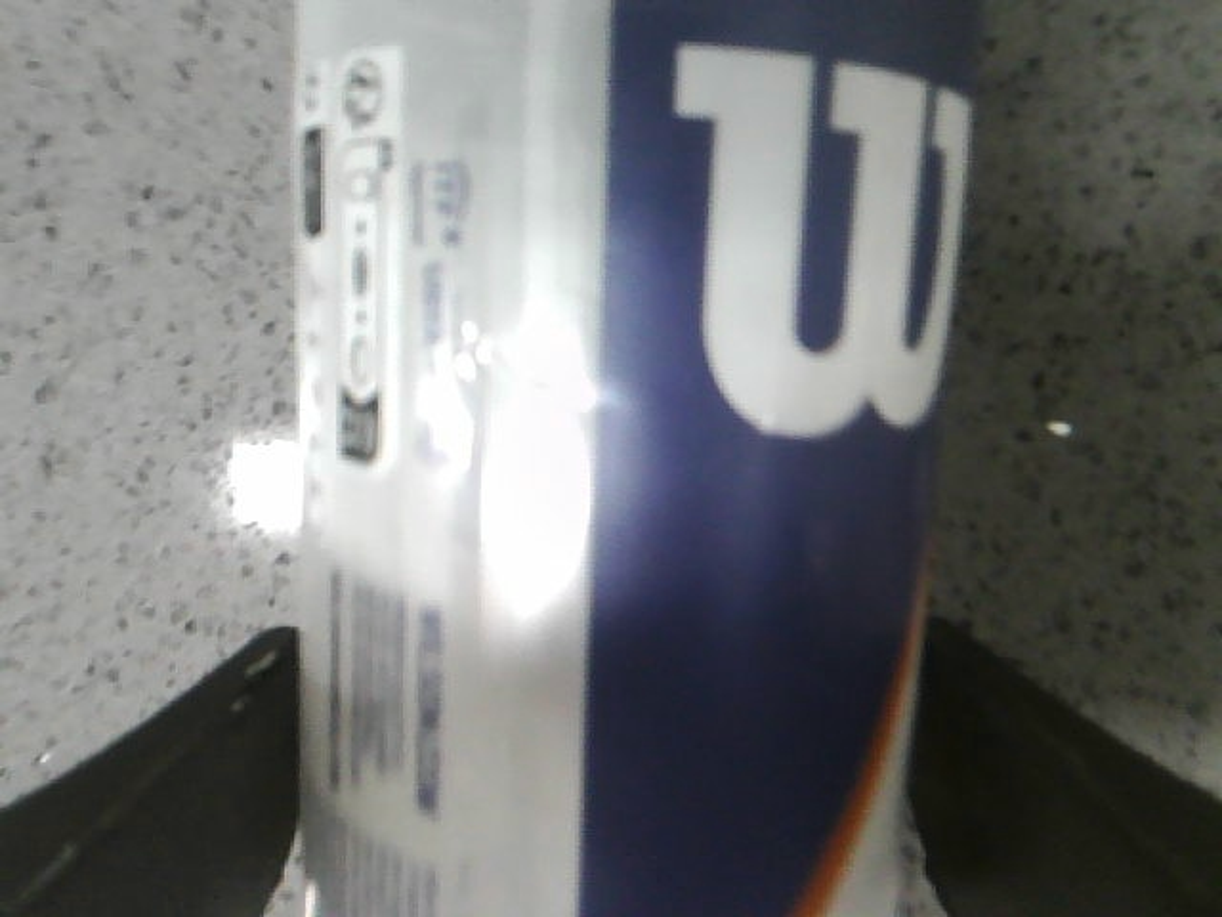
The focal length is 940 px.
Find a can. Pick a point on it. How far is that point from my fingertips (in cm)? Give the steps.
Where the fingertips would meet: at (628, 694), depth ≈ 11.7 cm
Can: at (631, 247), depth ≈ 6.8 cm
Forward = object depth − fingertip depth = 6.8 − 11.7 = -4.9 cm
Right of the fingertips ≈ -0.1 cm
Down from the fingertips ≈ -4.6 cm
Total distance = √(forward² + right² + down²) = √((-4.9)² + (-0.1)² + (-4.6)²) = 6.7 cm
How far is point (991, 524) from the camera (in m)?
0.15
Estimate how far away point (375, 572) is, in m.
0.08
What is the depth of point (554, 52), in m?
0.07
